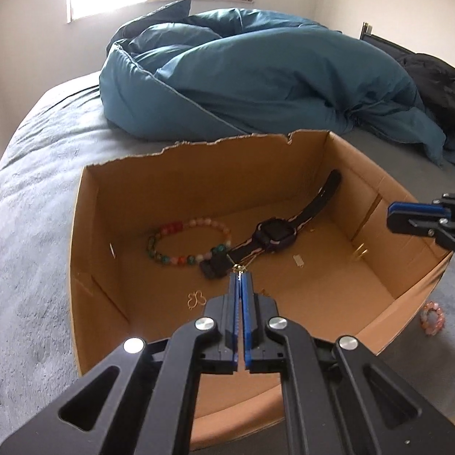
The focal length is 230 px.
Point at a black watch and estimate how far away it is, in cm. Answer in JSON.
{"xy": [273, 235], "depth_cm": 25.3}
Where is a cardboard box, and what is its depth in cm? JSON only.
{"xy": [240, 182], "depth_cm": 26.7}
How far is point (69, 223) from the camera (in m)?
0.255
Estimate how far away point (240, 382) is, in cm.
16.5
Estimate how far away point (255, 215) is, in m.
0.294
